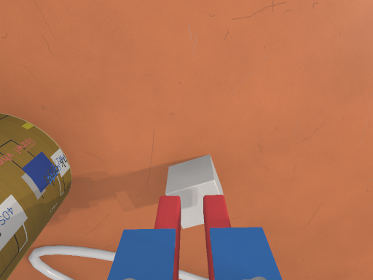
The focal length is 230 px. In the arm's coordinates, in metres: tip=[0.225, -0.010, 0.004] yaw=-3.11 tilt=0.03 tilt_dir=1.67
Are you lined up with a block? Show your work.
Block: at (193, 187)
Going straight down, the gripper lands at: (191, 192)
Gap right in the picture: about 0.001 m
Gap up in the picture: about 0.003 m
Picture right, in the arm's axes = (cos(yaw), sin(yaw)) = (cos(-3.11), sin(-3.11)) = (-1.000, -0.032)
Picture up, in the arm's axes = (-sin(yaw), cos(yaw)) = (0.032, -1.000)
Move = gap right * picture right + gap up * picture up = 0.001 * (-1.000, -0.032) + 0.003 * (0.032, -1.000) = (-0.001, -0.003) m
New position = tip + move = (0.225, -0.010) + (-0.001, -0.003) = (0.224, -0.013) m
Distance to move = sqrt((-0.001)^2 + (-0.003)^2) = 0.003 m
Lined up (within 0.02 m)? 0.003 < 0.02, so yes
